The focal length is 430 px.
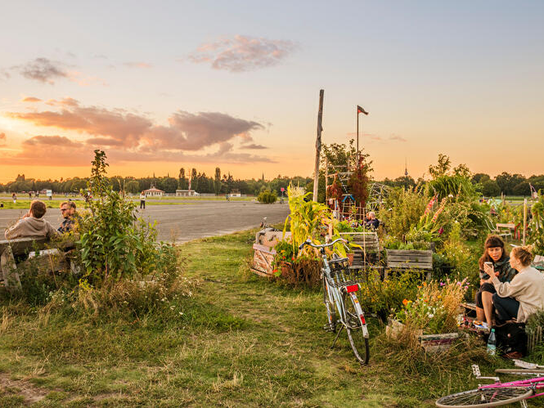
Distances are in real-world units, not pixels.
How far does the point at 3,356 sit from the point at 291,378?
315 centimetres

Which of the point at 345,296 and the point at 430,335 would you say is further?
the point at 345,296

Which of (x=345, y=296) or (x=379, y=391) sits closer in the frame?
(x=379, y=391)

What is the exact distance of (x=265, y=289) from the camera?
26.8 ft

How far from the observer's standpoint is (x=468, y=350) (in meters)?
4.77

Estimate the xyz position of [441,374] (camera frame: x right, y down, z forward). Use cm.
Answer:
(171, 172, 442)

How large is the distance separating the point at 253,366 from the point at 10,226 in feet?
17.2

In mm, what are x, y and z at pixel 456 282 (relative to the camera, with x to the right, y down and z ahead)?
(2481, 1058, 5893)

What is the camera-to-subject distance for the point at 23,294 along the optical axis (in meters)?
6.45

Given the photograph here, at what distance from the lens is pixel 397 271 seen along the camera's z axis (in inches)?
314

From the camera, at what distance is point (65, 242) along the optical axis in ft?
22.7

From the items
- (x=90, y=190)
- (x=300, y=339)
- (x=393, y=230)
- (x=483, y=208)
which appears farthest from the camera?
(x=483, y=208)

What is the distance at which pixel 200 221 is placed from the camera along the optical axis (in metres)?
26.0

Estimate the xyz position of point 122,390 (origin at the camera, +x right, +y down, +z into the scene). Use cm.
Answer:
(-138, 172, 392)

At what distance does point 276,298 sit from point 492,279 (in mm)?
3469

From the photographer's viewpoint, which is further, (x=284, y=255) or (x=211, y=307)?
(x=284, y=255)

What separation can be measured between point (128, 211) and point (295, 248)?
3329mm

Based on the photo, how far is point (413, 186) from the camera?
15.9 metres

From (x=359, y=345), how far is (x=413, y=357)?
0.77 meters

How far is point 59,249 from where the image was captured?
6816 mm

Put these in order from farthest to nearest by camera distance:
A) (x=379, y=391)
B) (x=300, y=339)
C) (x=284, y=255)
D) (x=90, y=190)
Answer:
(x=284, y=255) → (x=90, y=190) → (x=300, y=339) → (x=379, y=391)

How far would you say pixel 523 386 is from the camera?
3.66 m

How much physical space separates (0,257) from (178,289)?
286 centimetres
